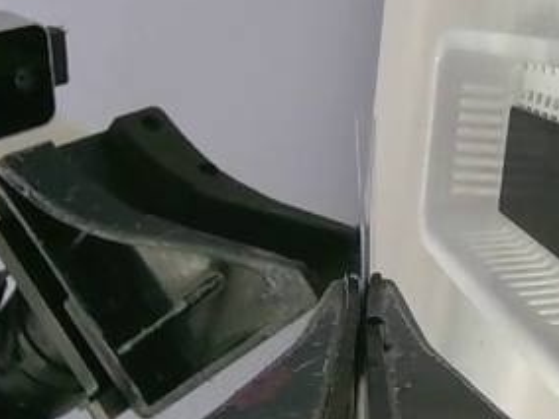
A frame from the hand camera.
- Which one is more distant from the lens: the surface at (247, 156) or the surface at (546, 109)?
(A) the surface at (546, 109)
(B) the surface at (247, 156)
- B
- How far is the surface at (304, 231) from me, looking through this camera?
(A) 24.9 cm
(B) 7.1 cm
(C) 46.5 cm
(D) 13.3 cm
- A
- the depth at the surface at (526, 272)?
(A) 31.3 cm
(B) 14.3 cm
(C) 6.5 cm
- A
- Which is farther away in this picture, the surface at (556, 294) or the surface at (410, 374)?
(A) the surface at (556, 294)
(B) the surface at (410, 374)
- A
